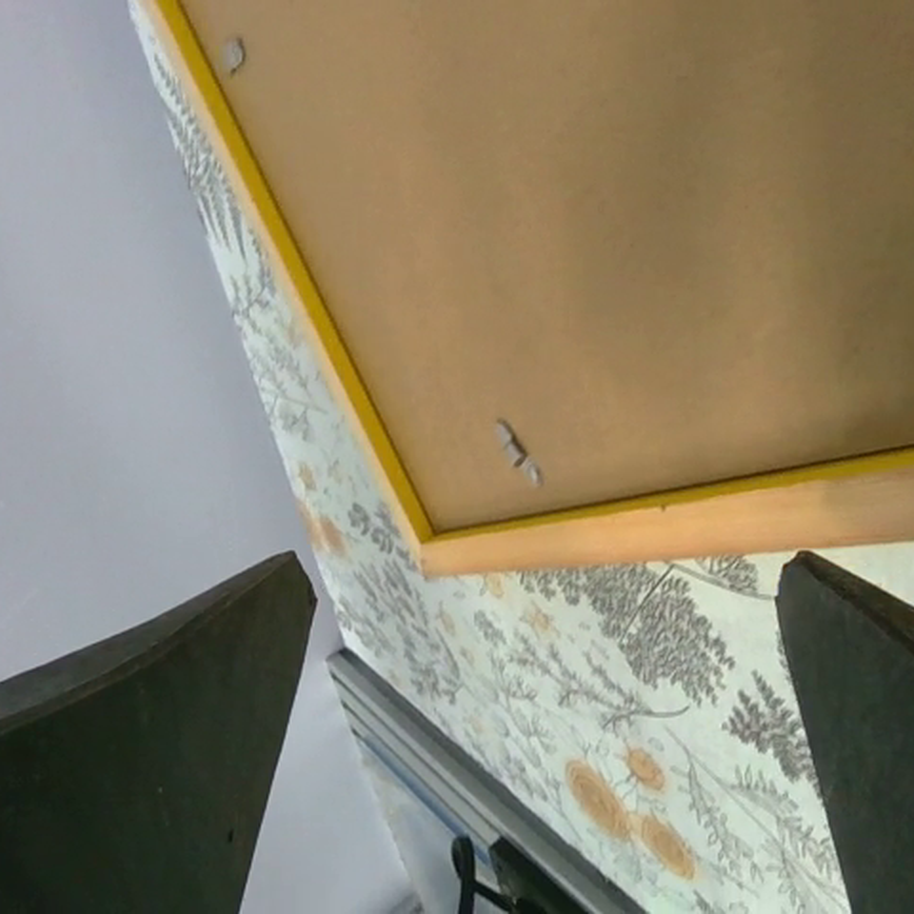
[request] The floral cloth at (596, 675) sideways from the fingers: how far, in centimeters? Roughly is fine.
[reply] 2 cm to the right
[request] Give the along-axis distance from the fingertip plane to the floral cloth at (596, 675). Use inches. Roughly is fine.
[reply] 2 in
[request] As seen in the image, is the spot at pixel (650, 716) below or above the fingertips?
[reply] below
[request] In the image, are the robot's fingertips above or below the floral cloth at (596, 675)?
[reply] above
